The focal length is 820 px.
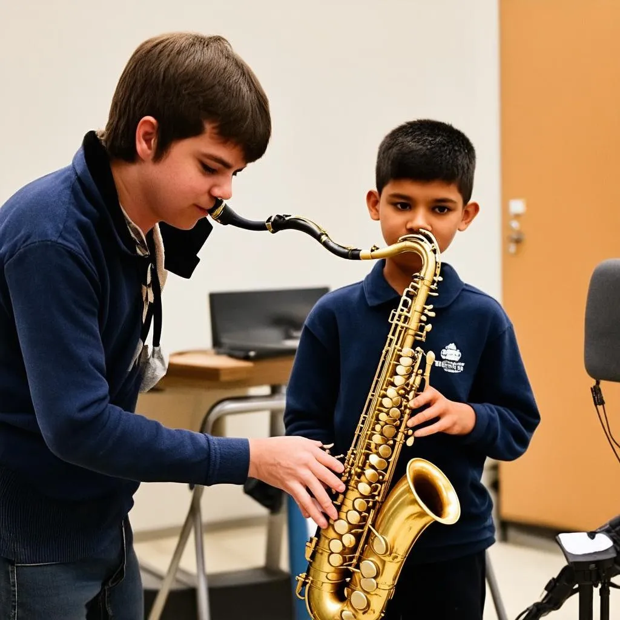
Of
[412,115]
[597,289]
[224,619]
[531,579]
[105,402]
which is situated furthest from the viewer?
[412,115]

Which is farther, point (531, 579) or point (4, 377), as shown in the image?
point (531, 579)

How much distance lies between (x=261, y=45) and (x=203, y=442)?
2507mm

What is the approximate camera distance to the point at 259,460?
1.23m

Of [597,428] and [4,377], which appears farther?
[597,428]

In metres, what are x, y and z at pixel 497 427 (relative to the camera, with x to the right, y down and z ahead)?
(0.34, 0.21, 1.48)

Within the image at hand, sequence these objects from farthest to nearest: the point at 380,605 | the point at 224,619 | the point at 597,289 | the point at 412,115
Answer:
the point at 412,115
the point at 224,619
the point at 597,289
the point at 380,605

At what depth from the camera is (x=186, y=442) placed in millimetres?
1170

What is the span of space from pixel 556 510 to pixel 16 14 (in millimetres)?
2824

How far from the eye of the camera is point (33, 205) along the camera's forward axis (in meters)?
1.13

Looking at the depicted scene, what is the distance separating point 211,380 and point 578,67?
1972 mm

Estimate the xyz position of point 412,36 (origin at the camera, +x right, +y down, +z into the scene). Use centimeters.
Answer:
(47, -124, 373)

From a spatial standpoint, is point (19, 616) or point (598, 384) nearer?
point (19, 616)

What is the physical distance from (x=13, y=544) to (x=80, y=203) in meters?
0.53

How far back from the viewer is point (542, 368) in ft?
11.3

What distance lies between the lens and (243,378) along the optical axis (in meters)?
2.51

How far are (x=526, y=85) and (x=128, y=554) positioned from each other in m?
2.73

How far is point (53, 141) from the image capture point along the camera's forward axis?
2.98m

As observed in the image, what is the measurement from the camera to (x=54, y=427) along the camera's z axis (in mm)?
1091

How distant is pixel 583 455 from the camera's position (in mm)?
3340

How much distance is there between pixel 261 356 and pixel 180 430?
1344 mm

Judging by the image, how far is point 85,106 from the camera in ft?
9.98

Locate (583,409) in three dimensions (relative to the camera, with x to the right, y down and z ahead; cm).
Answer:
(111, 40, 333)
